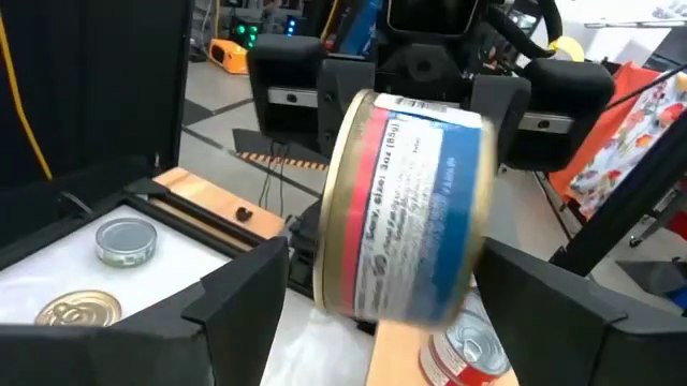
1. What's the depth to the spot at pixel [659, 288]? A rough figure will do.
about 2887 millimetres
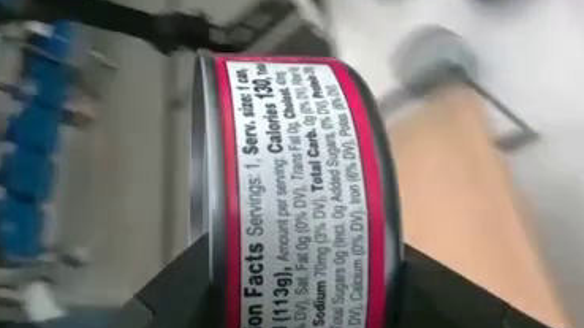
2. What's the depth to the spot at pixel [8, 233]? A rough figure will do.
about 3202 millimetres
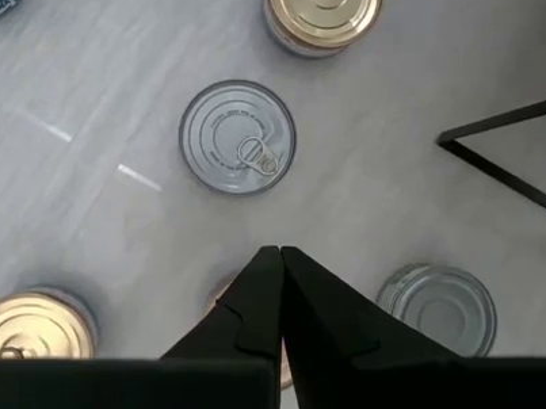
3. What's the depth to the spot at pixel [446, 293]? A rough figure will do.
about 355 millimetres
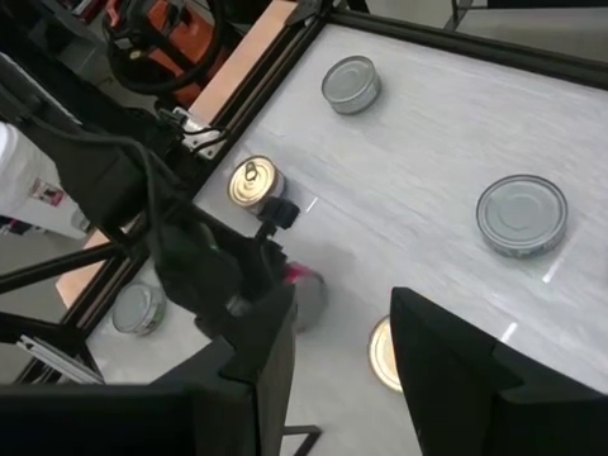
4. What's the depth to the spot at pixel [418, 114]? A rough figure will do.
about 574 millimetres
